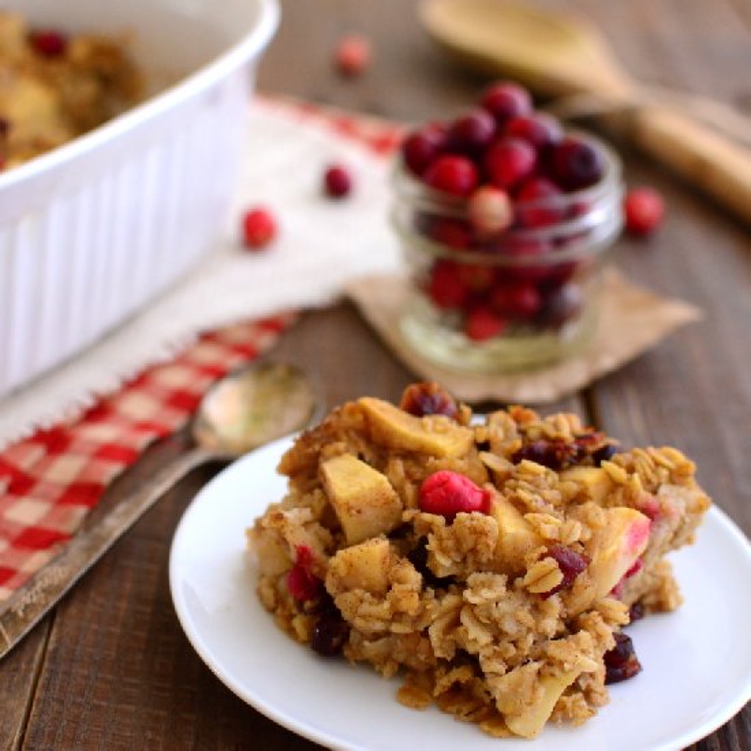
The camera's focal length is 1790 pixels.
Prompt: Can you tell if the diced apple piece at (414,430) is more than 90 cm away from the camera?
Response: no

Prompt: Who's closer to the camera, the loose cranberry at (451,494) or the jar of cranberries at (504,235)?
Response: the loose cranberry

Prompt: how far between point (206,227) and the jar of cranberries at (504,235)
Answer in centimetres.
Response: about 9.7 cm

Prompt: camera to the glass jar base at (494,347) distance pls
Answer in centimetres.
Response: about 51.0 cm

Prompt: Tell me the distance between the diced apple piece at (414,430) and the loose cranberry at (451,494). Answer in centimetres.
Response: about 2.5 cm

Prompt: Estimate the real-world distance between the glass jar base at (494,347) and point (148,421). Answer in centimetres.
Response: about 10.3 cm

